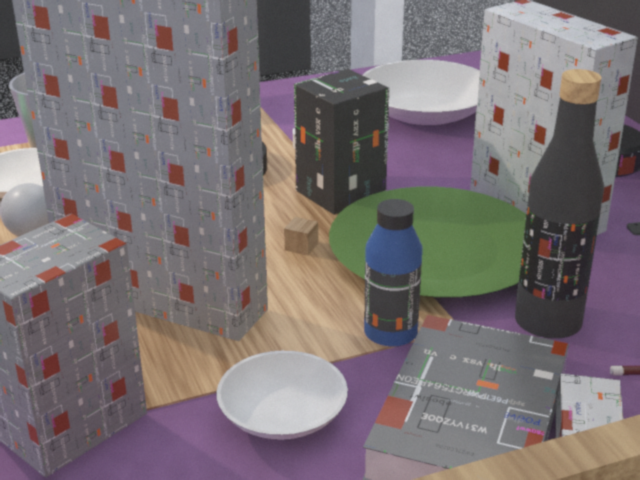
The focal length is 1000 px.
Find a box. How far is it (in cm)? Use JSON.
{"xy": [66, 343], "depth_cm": 69.8}
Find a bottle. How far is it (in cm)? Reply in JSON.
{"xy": [562, 216], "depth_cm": 81.4}
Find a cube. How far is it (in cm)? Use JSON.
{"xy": [301, 236], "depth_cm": 98.3}
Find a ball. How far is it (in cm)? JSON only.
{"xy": [24, 209], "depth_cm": 98.6}
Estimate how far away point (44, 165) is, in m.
0.871
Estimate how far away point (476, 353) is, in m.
0.805
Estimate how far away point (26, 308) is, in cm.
66.0
